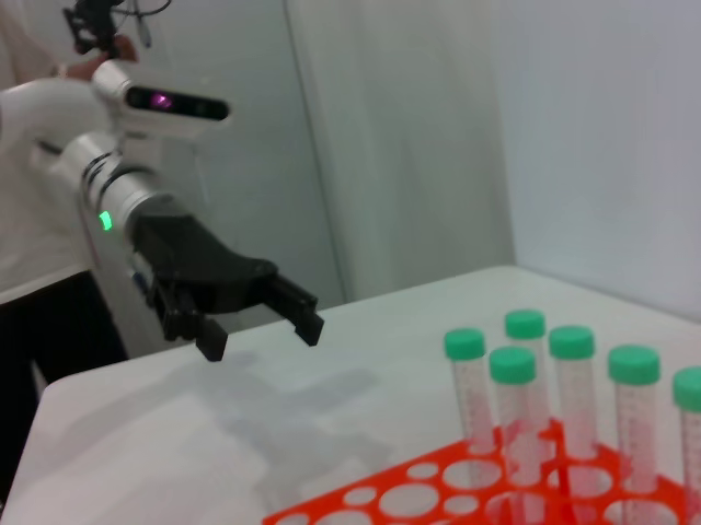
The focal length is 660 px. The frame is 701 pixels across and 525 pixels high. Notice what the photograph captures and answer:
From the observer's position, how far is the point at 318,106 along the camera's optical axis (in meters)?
1.623

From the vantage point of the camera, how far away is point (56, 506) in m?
0.524

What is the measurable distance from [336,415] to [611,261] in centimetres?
35.7

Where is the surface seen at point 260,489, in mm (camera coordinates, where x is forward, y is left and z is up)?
(501, 74, -170)

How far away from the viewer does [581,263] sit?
787mm

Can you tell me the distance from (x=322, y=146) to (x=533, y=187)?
3.005 feet

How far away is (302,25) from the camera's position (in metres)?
1.574

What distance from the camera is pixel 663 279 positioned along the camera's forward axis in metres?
0.669

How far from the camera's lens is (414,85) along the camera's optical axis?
45.10 inches

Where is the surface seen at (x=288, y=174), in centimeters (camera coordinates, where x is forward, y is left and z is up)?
(173.4, 18.2, 23.5)

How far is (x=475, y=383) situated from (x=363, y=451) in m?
0.306

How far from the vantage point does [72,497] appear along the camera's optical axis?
53.5 centimetres

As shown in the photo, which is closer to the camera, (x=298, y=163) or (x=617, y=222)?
(x=617, y=222)

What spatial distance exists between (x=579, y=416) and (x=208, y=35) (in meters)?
1.568

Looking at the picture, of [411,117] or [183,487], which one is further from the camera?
[411,117]

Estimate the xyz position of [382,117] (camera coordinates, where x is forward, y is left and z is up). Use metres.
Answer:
(1.301, -0.049, 0.288)

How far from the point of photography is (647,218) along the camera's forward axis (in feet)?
2.180

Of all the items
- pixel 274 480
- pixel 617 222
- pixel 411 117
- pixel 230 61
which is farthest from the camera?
pixel 230 61

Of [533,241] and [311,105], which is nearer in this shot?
[533,241]

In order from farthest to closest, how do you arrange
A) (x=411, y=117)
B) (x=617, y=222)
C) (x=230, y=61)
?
1. (x=230, y=61)
2. (x=411, y=117)
3. (x=617, y=222)

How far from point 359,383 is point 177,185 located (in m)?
1.162

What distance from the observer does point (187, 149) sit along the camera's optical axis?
166.1 centimetres

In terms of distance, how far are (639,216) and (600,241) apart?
7.3cm
